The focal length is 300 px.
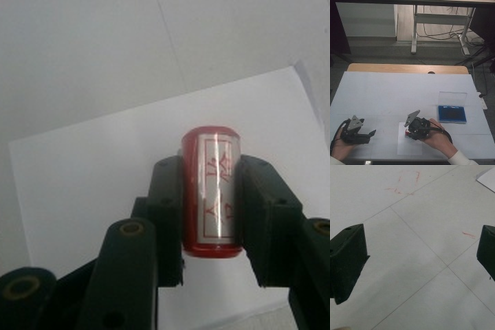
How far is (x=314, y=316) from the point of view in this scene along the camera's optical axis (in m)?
0.062

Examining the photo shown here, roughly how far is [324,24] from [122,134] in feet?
0.406

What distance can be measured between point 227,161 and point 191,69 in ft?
0.248

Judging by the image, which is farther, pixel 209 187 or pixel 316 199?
pixel 316 199

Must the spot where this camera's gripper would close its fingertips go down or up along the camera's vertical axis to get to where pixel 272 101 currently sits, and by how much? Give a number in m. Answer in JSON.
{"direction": "up", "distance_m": 0.039}

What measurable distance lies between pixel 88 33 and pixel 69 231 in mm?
101

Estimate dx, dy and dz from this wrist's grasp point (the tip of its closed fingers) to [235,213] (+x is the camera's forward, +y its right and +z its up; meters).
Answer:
(-0.018, 0.007, -0.009)

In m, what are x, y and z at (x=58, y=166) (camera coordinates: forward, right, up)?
(0.145, -0.050, -0.001)

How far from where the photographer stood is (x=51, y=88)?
6.01 inches

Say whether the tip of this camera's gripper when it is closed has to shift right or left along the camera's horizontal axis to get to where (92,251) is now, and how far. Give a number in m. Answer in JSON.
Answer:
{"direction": "left", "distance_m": 0.048}

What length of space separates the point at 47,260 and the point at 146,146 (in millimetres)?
68

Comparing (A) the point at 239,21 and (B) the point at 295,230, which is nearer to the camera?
(B) the point at 295,230

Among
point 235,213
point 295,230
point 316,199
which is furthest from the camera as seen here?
point 316,199

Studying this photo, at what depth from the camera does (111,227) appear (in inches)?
2.85

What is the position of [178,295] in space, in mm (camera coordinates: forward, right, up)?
(132, 6, -58)

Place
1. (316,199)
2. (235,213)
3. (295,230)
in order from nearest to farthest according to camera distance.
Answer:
1. (295,230)
2. (235,213)
3. (316,199)

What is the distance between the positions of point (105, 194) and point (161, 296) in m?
0.052

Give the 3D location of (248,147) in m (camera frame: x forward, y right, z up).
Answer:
(0.144, 0.041, 0.008)

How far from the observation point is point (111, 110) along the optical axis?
0.150 metres

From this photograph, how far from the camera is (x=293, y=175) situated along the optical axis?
141 millimetres

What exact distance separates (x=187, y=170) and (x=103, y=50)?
0.092 m

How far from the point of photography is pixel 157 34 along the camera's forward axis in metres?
0.157

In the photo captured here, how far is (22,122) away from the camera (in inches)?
5.89

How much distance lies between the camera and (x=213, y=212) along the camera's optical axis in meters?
0.093

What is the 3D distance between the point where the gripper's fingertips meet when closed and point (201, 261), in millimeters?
44

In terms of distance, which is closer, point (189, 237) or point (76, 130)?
point (189, 237)

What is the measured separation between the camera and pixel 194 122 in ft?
0.484
